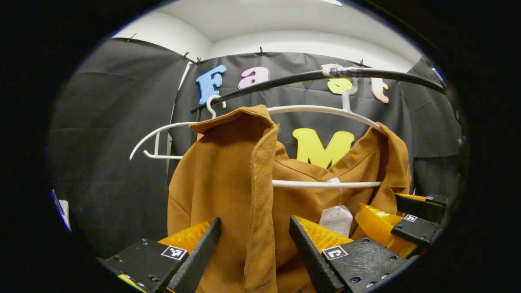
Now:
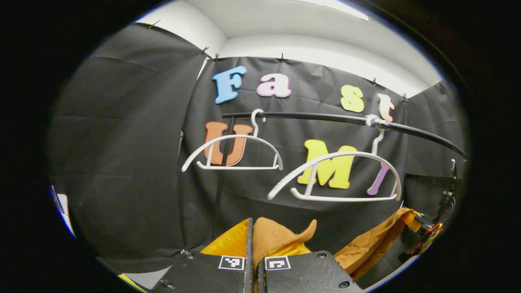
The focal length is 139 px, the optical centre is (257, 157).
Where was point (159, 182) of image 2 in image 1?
[150, 187]
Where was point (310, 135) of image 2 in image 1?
[297, 124]
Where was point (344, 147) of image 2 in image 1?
[338, 133]
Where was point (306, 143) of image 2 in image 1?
[294, 133]
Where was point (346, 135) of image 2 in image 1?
[339, 120]
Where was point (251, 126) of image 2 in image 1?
hidden
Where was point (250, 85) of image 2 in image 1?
[231, 82]
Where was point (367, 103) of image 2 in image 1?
[357, 85]
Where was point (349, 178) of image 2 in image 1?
hidden
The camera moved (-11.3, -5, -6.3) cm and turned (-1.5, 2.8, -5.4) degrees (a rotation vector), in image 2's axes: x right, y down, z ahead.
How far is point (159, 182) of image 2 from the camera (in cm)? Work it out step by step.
Same point in image 1: (150, 187)
Lens distortion: too large to triangulate
Estimated depth ~ 73.4 cm
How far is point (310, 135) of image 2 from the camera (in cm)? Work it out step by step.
Same point in image 1: (297, 124)
Lens distortion: too large to triangulate
Estimated depth ~ 76.3 cm
